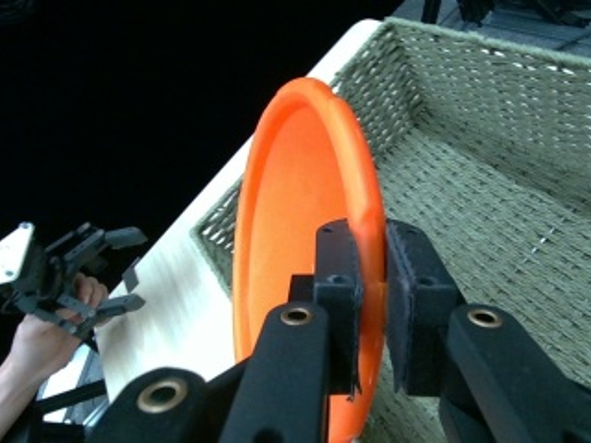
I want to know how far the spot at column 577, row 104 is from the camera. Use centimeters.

Roughly 24.4 centimeters from the viewpoint.

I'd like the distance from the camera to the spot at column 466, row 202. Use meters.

The camera is 0.346 meters from the spot at column 466, row 202.

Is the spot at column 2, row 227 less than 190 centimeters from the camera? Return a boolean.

True

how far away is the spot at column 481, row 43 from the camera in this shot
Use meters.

I'd say 0.275 meters.

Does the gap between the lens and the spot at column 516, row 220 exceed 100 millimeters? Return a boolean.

True

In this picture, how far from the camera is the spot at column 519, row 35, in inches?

52.6 inches from the camera.

